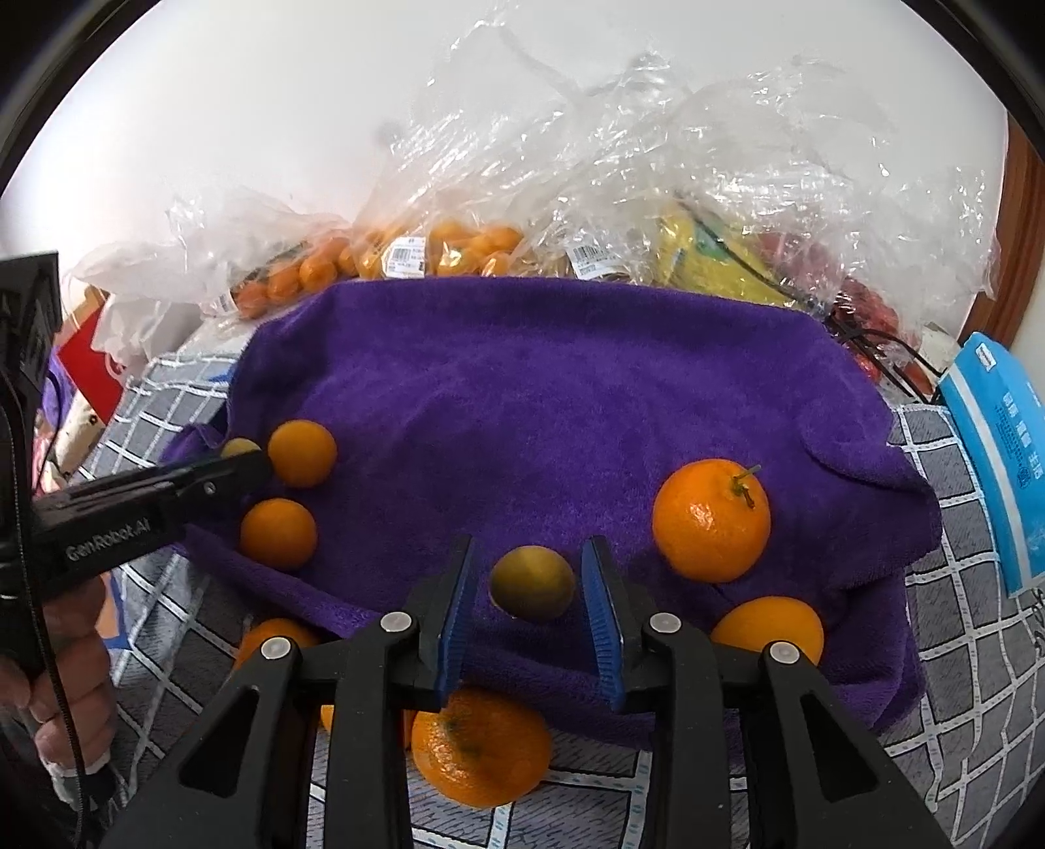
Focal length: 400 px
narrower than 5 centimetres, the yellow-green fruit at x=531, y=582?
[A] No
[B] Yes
[B] Yes
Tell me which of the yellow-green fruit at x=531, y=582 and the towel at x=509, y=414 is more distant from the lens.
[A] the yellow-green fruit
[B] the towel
[B] the towel
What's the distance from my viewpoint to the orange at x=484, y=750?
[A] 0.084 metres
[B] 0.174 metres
[A] 0.084 metres
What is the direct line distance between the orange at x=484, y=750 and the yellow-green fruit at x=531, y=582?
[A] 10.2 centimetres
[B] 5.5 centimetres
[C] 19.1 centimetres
[B] 5.5 centimetres
